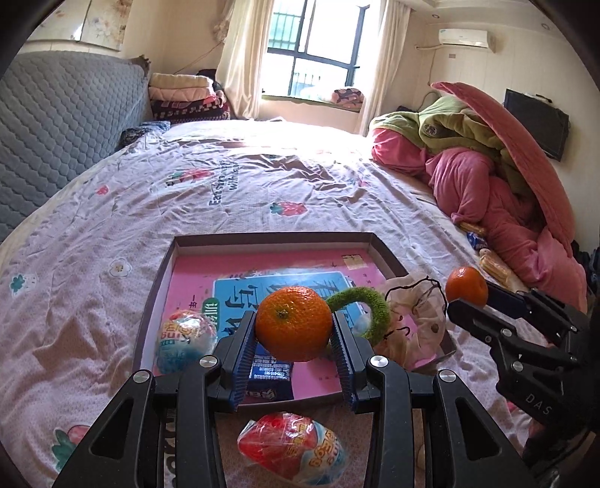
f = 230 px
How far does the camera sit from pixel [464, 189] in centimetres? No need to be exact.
53 centimetres

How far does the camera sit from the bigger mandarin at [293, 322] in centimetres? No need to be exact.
10 centimetres

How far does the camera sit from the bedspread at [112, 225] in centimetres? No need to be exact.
31 centimetres

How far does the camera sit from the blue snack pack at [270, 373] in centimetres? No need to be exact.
16 centimetres

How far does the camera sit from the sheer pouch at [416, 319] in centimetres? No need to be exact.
19 centimetres

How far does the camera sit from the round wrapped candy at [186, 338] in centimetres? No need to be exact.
16 centimetres

